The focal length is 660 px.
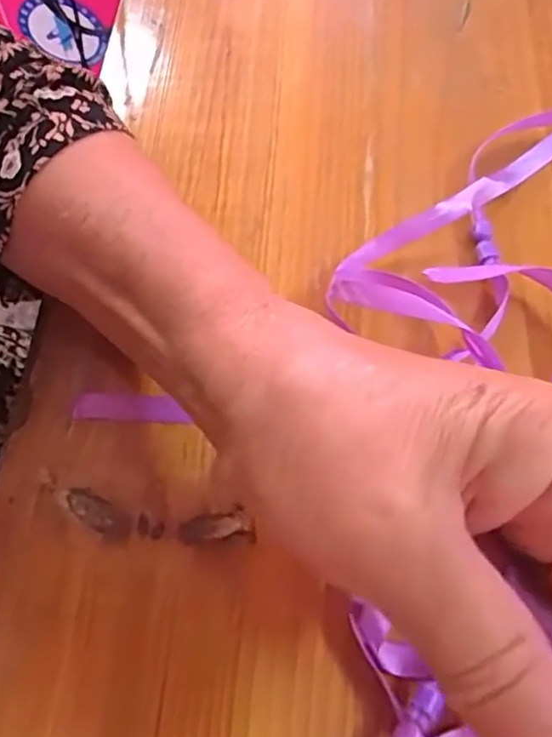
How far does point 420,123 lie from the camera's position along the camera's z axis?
0.310m

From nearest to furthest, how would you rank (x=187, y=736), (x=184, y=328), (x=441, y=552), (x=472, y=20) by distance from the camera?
(x=441, y=552), (x=184, y=328), (x=187, y=736), (x=472, y=20)

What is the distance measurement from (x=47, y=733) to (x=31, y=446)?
0.094 metres

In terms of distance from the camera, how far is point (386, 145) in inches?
12.05

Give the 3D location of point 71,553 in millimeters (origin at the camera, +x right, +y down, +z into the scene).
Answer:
(-74, 65, 244)

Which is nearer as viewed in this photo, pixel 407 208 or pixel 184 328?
pixel 184 328

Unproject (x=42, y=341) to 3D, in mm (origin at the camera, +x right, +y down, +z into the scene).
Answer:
(-100, -13, 275)

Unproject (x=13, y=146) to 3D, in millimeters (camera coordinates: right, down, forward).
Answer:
(-97, -82, 227)

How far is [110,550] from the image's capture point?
0.800ft

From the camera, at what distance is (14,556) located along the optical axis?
0.801ft

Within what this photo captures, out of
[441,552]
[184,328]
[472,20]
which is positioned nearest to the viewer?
[441,552]

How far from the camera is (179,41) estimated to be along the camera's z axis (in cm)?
33.3

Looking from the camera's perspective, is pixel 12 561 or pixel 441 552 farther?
pixel 12 561

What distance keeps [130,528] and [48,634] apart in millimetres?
43

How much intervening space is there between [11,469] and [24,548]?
0.030 metres

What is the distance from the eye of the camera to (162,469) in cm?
25.2

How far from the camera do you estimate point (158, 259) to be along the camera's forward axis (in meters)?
0.190

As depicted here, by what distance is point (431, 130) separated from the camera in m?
0.309

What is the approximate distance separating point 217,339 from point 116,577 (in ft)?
0.379

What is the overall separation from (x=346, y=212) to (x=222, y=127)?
75 millimetres

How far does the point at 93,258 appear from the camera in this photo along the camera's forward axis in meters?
0.211

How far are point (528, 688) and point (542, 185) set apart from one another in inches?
9.03
